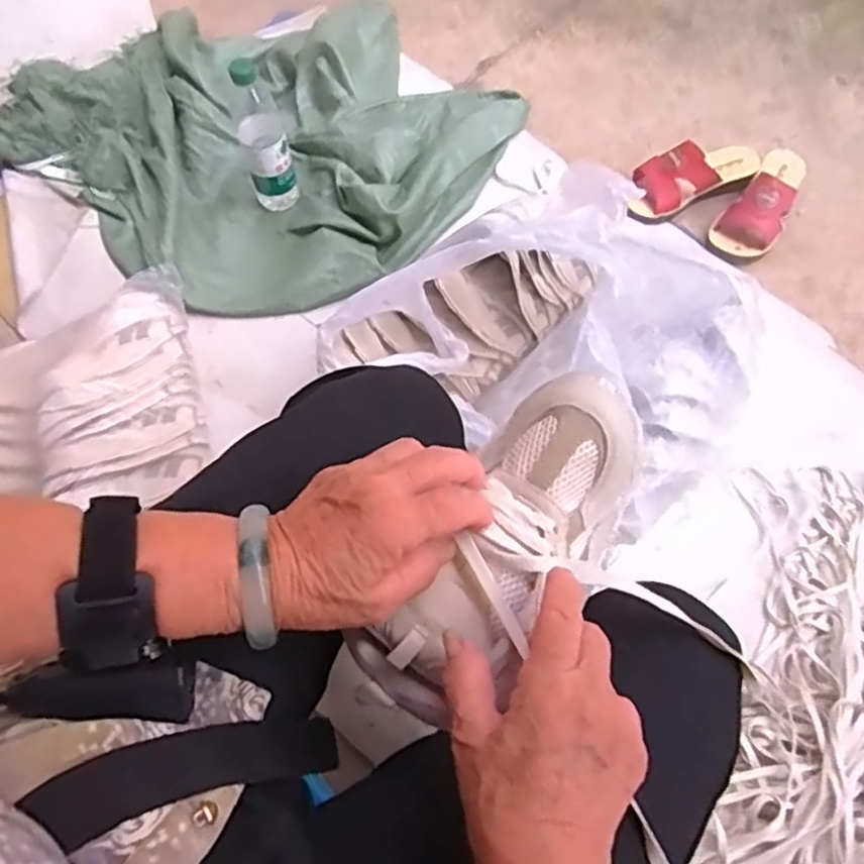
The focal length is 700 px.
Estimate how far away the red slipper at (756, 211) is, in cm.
101.8
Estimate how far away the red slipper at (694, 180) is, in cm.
104.9
